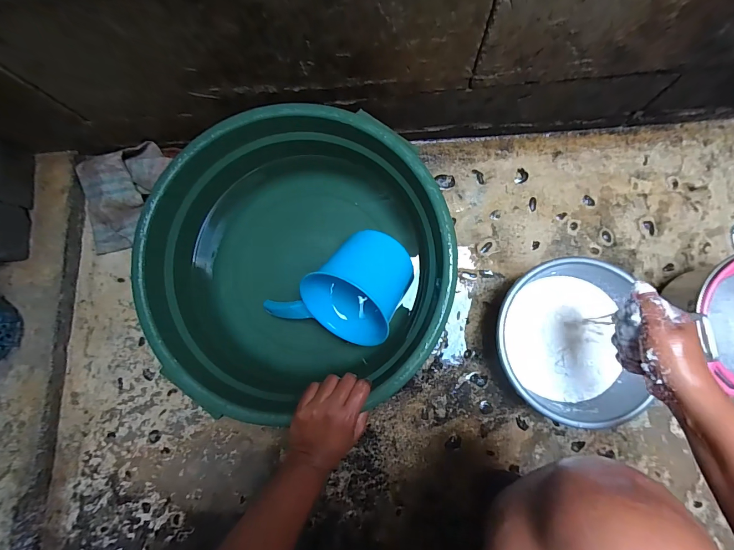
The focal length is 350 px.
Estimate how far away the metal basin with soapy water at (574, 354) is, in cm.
55.2
